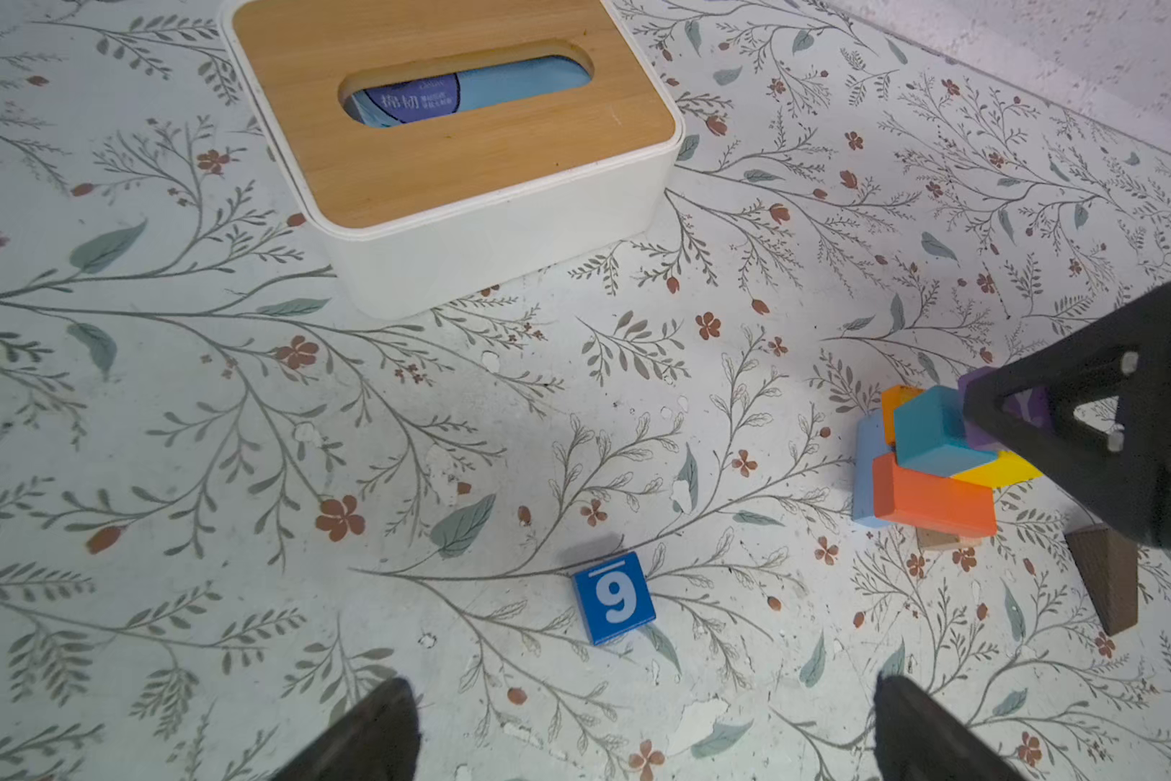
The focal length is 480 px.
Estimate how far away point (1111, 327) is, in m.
0.143
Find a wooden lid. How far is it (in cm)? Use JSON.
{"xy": [324, 49], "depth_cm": 20.7}
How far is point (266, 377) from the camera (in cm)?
21.7
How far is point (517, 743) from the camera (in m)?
0.201
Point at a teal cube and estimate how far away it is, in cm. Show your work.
Position in the image: (929, 427)
Endpoints: (911, 400), (956, 473)
Apparent size = √((956 − 911)² + (473 − 400)²) = 86 px
True size ≈ 3.9 cm
Distance = focal length × true size / apparent size = 480 × 3.9 / 86 = 21.8 cm
